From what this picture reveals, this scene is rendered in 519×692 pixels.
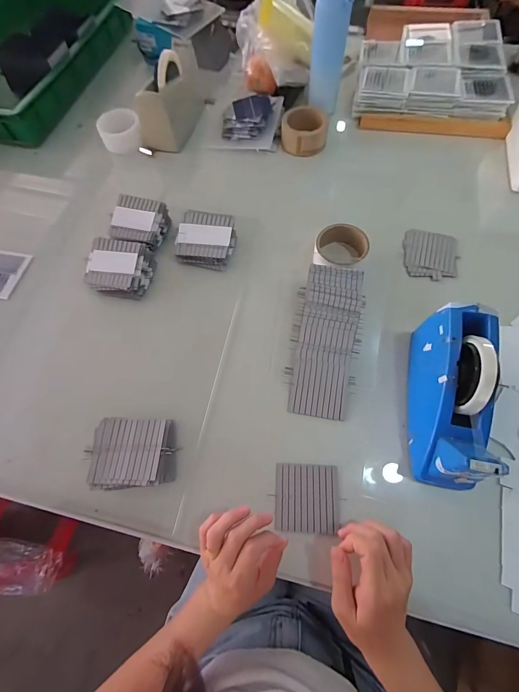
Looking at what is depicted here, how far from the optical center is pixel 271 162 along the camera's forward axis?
662 millimetres

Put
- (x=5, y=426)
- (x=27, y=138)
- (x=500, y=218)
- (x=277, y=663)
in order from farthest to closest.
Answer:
(x=27, y=138)
(x=500, y=218)
(x=5, y=426)
(x=277, y=663)

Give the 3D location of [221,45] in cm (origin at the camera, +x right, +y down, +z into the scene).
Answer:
(-9.5, -74.6, 79.0)

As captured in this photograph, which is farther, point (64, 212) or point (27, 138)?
point (64, 212)

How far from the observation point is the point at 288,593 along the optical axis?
52.1cm

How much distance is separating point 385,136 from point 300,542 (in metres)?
0.781

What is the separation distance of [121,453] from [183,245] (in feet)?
1.127

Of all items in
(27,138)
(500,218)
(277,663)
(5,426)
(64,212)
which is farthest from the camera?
(64,212)

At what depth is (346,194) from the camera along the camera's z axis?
62.9cm

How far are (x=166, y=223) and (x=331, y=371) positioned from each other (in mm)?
399

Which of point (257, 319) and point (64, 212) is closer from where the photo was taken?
point (257, 319)

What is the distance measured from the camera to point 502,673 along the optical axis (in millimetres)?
732

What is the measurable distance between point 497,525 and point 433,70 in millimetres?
843

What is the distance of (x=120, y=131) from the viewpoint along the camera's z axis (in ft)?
2.248

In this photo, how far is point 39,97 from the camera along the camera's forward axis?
681 millimetres

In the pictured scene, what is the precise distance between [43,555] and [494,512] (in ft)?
2.664

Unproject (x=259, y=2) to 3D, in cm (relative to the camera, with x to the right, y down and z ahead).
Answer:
(-0.1, -68.4, 63.4)

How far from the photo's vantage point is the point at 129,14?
89.7cm

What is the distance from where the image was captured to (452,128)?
26.19 inches

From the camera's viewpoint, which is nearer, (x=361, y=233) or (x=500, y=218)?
(x=361, y=233)

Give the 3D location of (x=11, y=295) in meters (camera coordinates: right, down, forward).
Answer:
(-0.427, -0.087, 0.549)

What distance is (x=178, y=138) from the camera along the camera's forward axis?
666 mm

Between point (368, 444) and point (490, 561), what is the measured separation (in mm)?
182
